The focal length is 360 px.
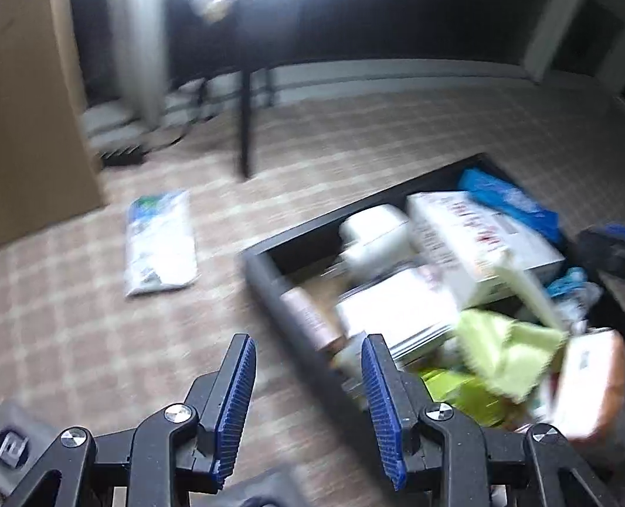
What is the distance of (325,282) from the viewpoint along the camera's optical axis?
295mm

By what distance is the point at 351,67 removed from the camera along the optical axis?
496mm

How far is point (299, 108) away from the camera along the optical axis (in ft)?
1.423

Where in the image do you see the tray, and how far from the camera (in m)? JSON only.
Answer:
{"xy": [268, 286], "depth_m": 0.240}

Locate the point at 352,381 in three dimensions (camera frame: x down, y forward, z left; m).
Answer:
(0.079, 0.211, -0.024)

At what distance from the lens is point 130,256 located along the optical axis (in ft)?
0.895

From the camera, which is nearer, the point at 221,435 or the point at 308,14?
the point at 221,435

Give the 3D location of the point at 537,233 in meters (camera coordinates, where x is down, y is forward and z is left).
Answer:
(-0.018, 0.301, -0.220)

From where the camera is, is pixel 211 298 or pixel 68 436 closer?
pixel 68 436

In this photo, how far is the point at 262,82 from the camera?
438 millimetres

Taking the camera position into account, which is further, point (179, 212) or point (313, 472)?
point (179, 212)

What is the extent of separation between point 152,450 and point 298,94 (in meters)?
0.467

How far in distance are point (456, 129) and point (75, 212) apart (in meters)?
0.498

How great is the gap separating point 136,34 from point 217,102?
0.151 m

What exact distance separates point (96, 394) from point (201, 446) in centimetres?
20.3

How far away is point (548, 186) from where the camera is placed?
17.53 inches

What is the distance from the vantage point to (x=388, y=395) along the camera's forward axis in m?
0.086

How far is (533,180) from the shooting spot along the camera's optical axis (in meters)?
0.445
